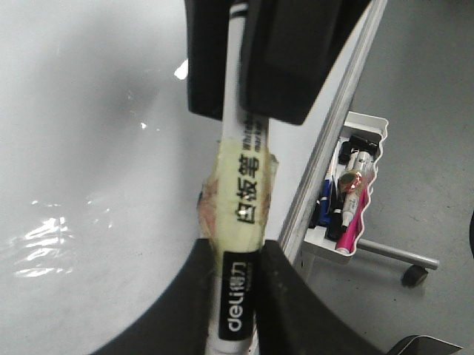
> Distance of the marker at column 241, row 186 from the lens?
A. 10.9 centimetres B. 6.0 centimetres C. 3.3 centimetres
A
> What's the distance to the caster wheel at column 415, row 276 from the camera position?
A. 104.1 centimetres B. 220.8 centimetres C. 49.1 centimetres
A
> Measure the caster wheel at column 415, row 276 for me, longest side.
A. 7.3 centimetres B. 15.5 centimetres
A
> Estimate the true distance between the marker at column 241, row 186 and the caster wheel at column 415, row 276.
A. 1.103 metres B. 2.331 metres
A
